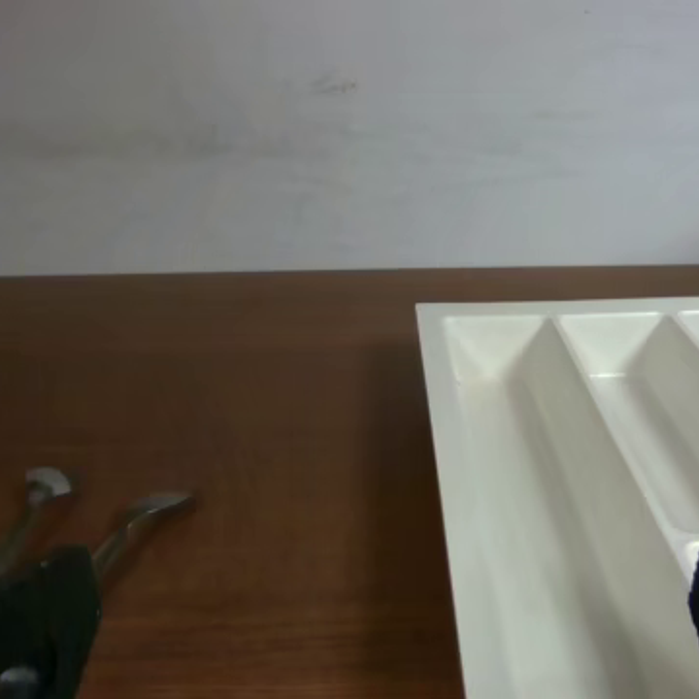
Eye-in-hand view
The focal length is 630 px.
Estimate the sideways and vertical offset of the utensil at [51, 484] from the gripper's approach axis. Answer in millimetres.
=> left 196 millimetres, down 150 millimetres
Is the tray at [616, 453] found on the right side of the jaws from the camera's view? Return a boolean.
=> true
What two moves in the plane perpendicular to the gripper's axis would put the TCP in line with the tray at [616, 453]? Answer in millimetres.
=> right 107 millimetres, down 109 millimetres
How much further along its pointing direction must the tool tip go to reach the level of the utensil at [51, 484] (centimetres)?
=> approx. 21.2 centimetres
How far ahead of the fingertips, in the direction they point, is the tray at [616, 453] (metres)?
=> approx. 0.186 metres
